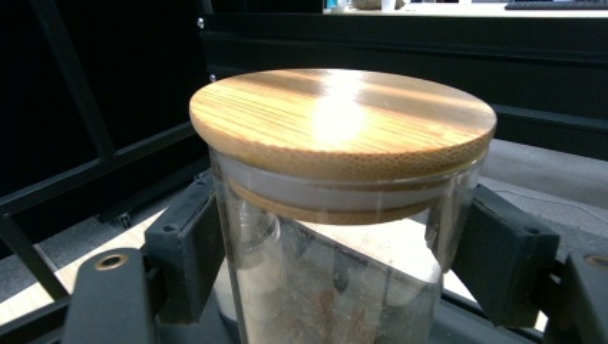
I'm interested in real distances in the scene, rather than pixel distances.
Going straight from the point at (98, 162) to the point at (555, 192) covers 179.9 centimetres.
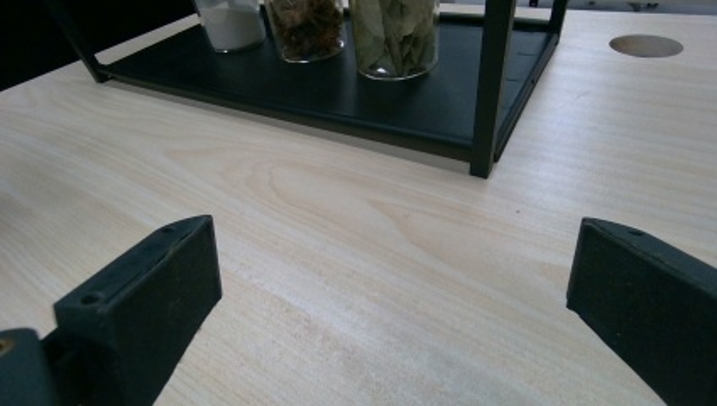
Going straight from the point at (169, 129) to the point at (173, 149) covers 3.3 centimetres.
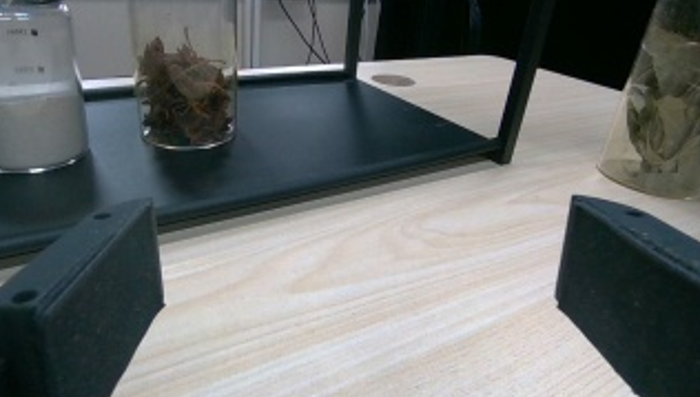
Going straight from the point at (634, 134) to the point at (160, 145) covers 30.5 centimetres.
